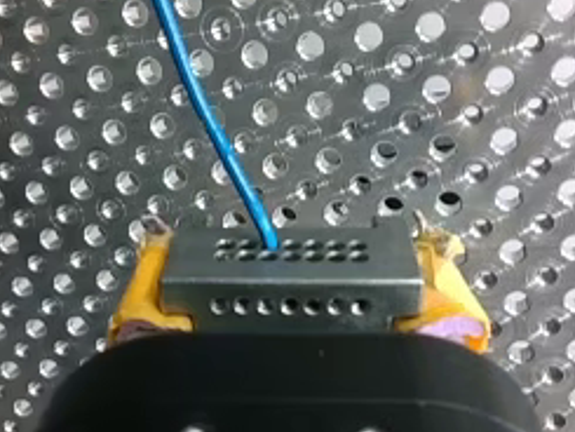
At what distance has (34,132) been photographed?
0.28 metres

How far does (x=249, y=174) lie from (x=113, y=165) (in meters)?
0.06

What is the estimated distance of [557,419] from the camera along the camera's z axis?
268 millimetres

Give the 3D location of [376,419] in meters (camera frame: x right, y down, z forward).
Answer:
(0.010, 0.022, 0.075)

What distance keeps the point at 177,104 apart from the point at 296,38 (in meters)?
0.05

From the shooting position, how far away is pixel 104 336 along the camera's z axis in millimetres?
303

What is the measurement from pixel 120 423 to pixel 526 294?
207 mm

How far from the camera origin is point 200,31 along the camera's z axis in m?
0.25

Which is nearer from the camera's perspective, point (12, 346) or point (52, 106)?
point (52, 106)

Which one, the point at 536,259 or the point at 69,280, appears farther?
the point at 69,280

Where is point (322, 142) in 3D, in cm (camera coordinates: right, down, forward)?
(1.3, -2.6, 25.2)

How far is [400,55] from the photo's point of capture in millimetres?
236

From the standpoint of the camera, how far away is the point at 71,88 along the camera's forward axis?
0.27 m

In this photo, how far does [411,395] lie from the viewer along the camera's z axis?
0.08 meters

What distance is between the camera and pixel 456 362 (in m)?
0.08

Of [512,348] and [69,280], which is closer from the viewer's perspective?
[512,348]

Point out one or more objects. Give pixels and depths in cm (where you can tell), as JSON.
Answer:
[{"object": "connector", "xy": [289, 275], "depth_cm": 10.9}, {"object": "cable", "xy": [191, 81]}]

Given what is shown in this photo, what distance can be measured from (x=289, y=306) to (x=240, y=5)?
0.16m
